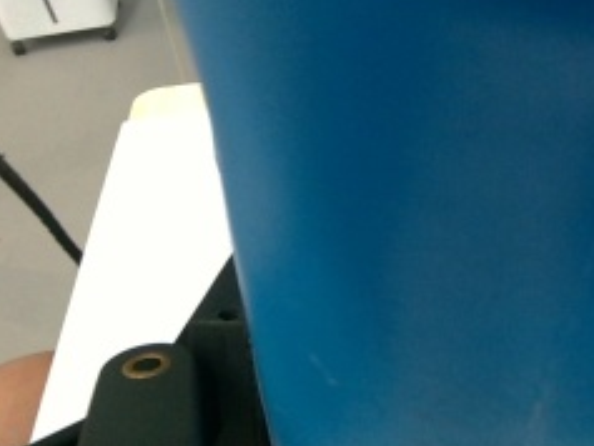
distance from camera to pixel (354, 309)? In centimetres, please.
Approximately 5.1 centimetres.

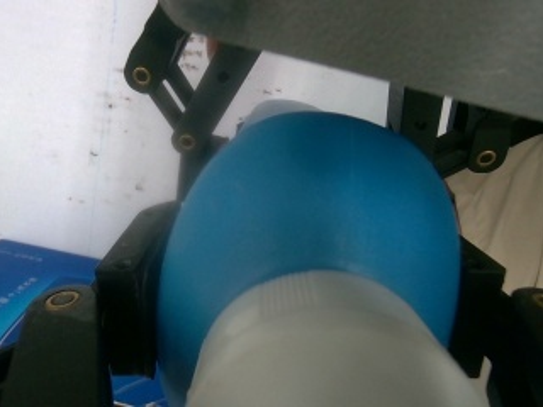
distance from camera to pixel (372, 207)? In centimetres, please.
Approximately 6.9 centimetres.

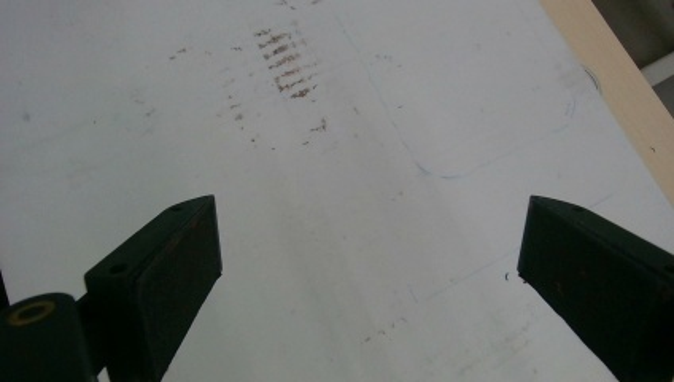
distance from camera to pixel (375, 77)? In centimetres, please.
Approximately 30.1 centimetres.

